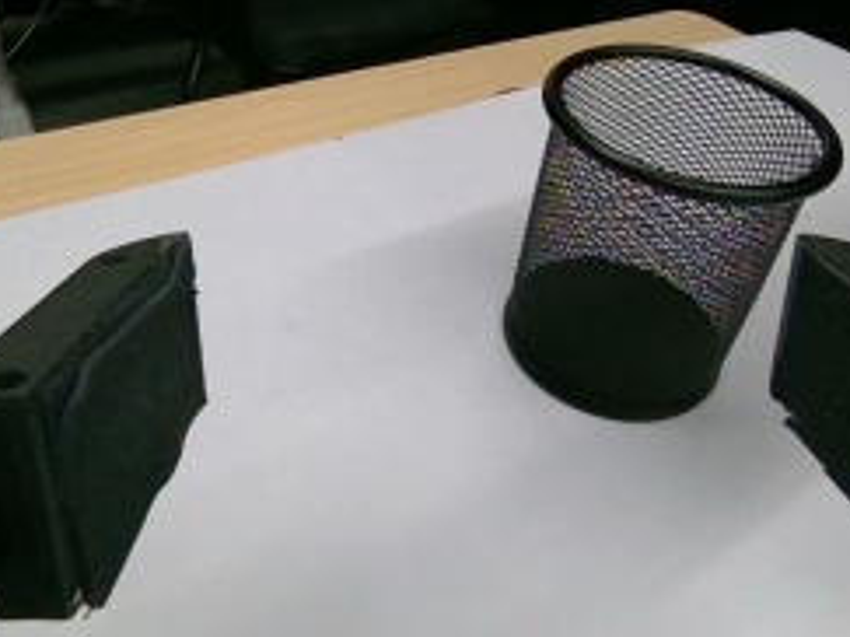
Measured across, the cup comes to eight centimetres.
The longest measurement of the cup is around thirteen centimetres.
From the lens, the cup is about twenty-one centimetres away.
